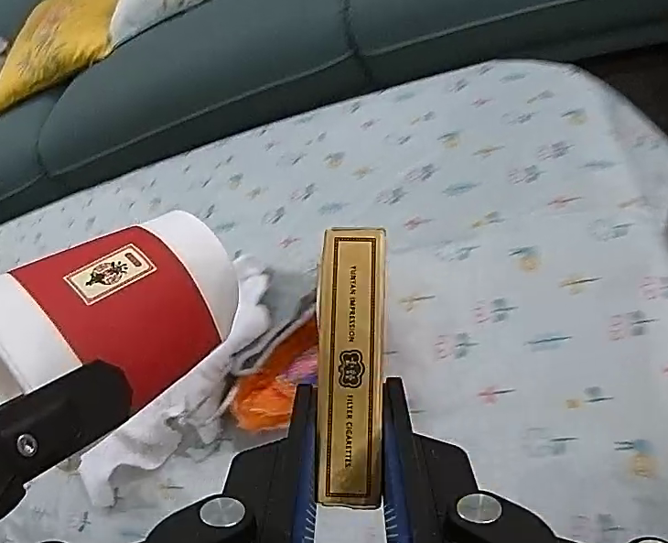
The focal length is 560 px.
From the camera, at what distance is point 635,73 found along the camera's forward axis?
0.999 meters

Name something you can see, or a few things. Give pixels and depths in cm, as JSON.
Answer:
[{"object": "cigarette box", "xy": [351, 371], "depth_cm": 10.7}]

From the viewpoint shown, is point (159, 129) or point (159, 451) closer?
point (159, 451)

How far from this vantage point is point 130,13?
1.057 meters

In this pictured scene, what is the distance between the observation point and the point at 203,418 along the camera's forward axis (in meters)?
0.312

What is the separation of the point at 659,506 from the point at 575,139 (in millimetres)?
253

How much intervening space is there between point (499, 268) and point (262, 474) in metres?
0.262

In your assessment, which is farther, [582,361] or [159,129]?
[159,129]

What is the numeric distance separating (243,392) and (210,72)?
747 millimetres

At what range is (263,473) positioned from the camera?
8.9 cm

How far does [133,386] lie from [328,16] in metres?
0.824

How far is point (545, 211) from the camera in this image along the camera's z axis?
1.103 feet

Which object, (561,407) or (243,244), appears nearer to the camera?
(561,407)

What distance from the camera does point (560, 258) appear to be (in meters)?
0.310

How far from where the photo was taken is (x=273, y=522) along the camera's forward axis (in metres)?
0.078

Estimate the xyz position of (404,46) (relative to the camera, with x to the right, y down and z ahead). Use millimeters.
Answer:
(108, -345, 820)

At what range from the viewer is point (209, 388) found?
30.8 centimetres

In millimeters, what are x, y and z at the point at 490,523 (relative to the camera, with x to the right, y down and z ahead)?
(23, 37, 75)
